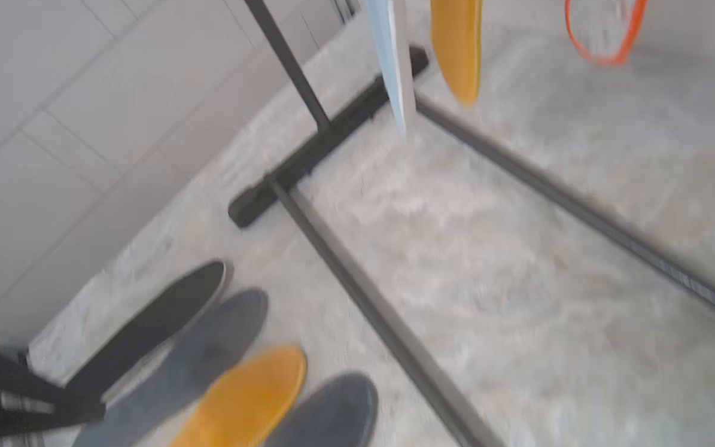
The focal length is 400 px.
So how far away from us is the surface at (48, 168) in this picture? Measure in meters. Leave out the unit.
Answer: 0.58
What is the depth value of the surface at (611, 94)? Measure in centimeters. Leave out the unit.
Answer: 40
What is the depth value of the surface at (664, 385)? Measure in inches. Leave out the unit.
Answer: 10
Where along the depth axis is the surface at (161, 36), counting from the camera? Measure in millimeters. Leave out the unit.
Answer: 606
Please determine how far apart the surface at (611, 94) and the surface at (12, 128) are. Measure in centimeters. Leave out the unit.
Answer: 71
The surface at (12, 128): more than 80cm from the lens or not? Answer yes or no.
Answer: No.
